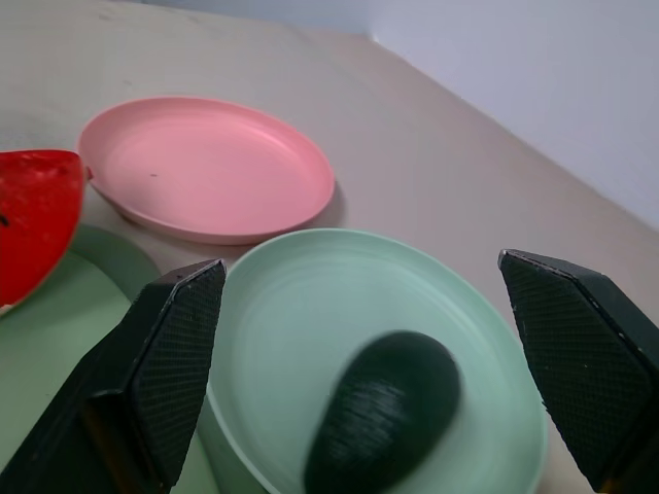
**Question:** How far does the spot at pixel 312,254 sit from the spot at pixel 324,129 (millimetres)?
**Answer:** 223 mm

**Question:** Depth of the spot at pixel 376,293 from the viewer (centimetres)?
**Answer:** 27 cm

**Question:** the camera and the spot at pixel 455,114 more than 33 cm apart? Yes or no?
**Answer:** yes

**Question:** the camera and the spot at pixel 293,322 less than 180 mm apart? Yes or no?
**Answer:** no

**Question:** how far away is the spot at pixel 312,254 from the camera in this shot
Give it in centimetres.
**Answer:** 28 cm

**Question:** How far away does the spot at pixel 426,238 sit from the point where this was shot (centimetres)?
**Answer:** 35 cm

